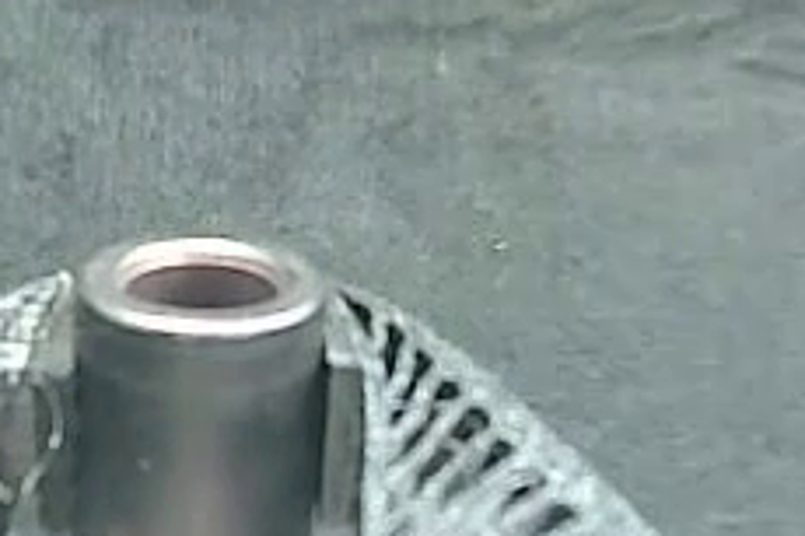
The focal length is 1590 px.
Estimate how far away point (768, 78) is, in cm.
26.1
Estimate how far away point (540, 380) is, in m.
0.229
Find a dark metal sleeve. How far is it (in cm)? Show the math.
Pixel: (183, 485)
Edge pixels: (66, 493), (321, 510)
Apparent size = sqrt((321 - 66)^2 + (510 - 493)^2) = 256 px
Physical size: about 1.9 cm
Depth = focal length * physical size / apparent size = 1590 * 1.9 / 256 = 11.8 cm
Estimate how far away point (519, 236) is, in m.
0.238
